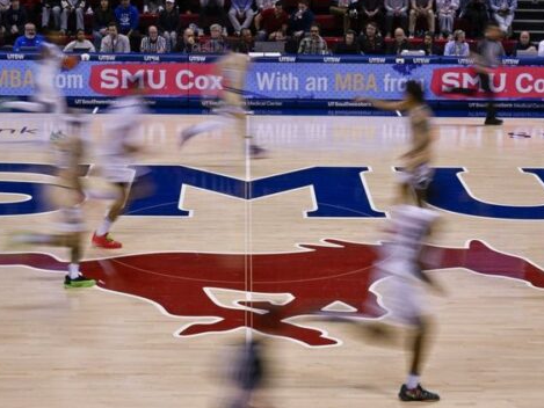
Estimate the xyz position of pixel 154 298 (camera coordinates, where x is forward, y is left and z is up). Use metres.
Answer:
(13.20, 1.25, -1.01)

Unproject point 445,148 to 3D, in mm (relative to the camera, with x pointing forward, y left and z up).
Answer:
(21514, -3020, 956)

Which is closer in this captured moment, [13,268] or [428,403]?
[428,403]

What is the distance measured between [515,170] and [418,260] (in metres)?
10.4

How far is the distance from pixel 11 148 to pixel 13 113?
377 centimetres

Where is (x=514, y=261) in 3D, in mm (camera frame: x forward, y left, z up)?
(14767, -2890, -684)

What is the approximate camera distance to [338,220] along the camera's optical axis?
1657 centimetres

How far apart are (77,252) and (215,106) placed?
39.0ft

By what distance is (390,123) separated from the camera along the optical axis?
2429 centimetres

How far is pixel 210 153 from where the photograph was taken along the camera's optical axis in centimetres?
2110

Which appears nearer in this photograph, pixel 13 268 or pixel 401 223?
pixel 401 223

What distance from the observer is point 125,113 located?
1383 centimetres

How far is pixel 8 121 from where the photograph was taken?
77.8 ft

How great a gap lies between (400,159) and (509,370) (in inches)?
363

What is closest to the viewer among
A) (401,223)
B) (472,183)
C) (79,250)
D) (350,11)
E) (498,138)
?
(401,223)

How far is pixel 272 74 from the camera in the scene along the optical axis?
25666 mm

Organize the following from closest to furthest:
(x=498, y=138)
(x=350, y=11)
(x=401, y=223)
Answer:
1. (x=401, y=223)
2. (x=498, y=138)
3. (x=350, y=11)

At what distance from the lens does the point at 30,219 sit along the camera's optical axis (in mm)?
16460

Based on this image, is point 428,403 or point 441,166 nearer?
point 428,403

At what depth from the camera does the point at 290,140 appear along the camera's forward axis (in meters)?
22.1

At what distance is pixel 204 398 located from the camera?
10.5 m

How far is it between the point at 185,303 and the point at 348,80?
43.8 ft

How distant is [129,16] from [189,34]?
2.36 metres
